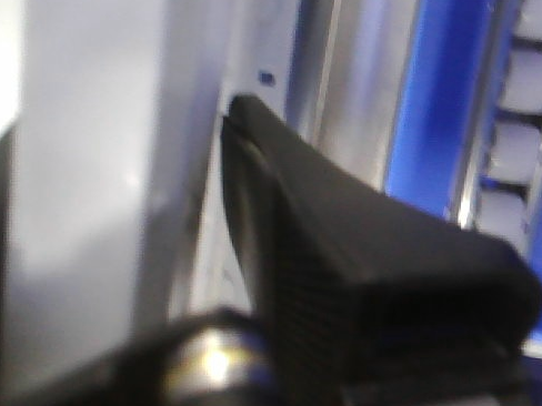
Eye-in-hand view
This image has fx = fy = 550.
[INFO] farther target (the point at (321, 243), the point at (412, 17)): point at (412, 17)
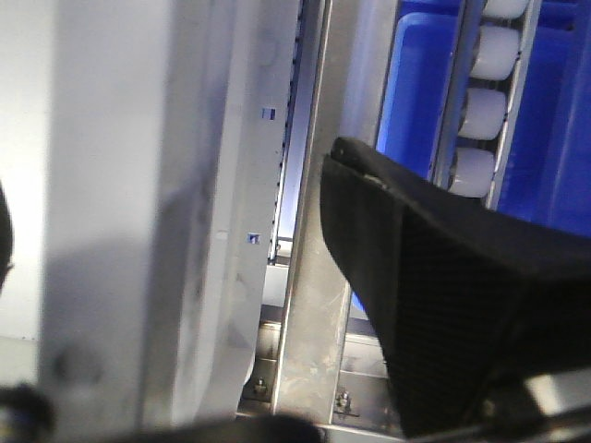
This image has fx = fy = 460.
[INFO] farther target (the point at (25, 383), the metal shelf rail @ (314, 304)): metal shelf rail @ (314, 304)
